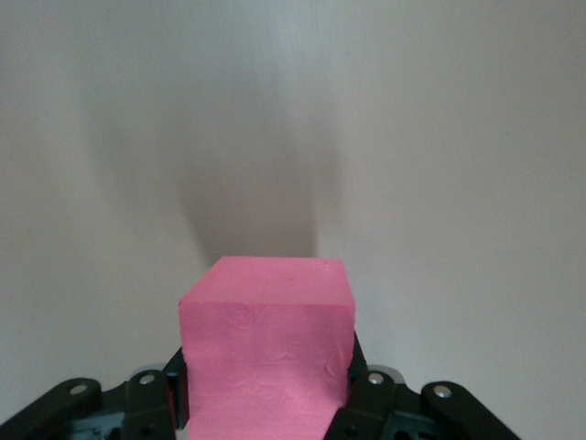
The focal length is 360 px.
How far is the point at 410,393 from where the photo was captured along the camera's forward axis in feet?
0.376

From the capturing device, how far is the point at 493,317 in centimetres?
22.8

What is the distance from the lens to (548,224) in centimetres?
21.7

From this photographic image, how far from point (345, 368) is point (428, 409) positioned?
1.13 inches

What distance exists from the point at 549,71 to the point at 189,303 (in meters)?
0.230

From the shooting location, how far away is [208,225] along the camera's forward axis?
0.701ft

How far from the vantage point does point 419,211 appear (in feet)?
0.705

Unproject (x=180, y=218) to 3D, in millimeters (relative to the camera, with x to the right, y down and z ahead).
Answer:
(-69, -3, 213)

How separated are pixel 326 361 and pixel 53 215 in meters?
0.188

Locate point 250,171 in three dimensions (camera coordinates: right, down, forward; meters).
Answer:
(-0.027, -0.031, 0.209)

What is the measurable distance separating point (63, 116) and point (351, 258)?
0.187m

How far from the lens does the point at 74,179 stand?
0.207 metres

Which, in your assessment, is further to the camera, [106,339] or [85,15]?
[106,339]

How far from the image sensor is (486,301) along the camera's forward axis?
0.740ft

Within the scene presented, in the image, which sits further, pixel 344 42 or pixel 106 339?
pixel 106 339

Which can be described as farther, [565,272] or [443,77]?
[565,272]

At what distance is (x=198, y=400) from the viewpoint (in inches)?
4.90

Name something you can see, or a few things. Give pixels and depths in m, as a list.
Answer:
- block [265,340]: 0.120 m
